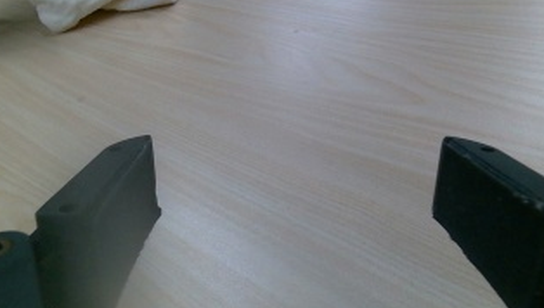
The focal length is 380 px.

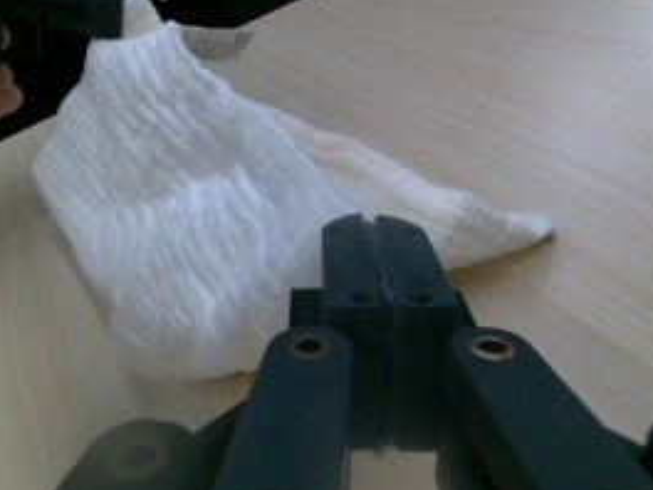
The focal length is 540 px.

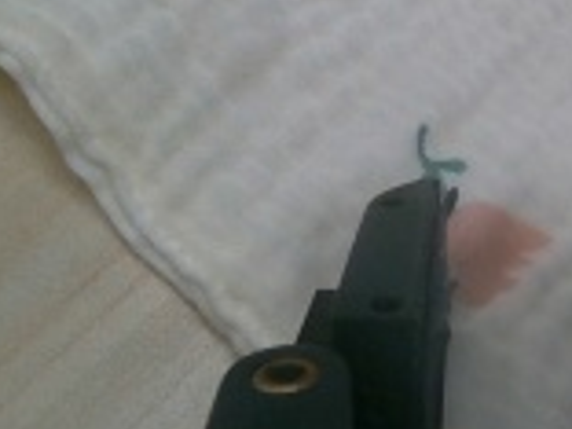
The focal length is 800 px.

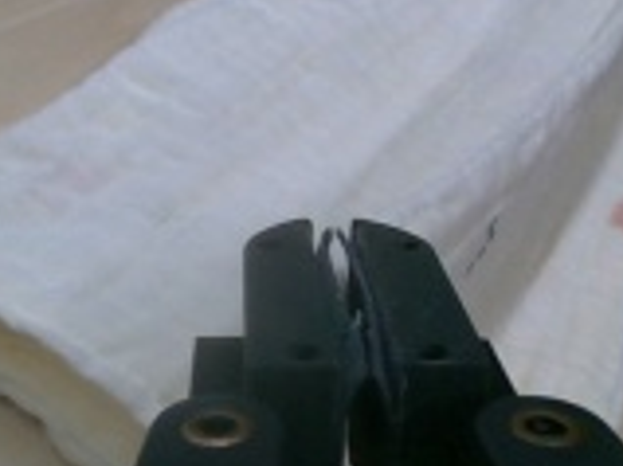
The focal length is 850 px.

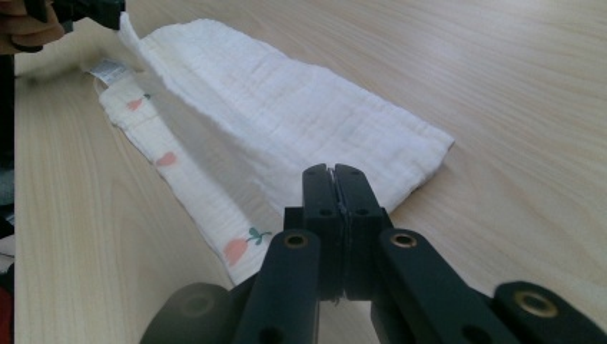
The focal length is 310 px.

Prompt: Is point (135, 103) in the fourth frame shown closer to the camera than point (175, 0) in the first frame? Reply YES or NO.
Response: YES.

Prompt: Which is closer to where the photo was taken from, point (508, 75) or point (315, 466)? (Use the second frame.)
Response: Point (315, 466).

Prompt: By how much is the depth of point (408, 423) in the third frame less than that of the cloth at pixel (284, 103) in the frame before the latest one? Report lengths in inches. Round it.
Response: 5 inches.

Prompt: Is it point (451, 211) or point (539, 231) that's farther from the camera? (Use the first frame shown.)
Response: Point (451, 211).

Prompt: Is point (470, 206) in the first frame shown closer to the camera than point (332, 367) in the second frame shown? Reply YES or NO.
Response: NO.

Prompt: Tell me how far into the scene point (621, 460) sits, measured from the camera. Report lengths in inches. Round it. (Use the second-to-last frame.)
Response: 3 inches.

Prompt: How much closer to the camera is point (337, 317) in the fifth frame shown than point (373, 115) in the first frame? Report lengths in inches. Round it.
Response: 3 inches.

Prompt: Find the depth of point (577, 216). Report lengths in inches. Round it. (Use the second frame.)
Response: 10 inches.

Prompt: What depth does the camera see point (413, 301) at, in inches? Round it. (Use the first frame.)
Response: 5 inches.

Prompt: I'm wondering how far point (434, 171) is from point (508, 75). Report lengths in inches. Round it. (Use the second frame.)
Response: 4 inches.

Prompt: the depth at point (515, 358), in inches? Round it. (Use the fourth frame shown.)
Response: 8 inches.

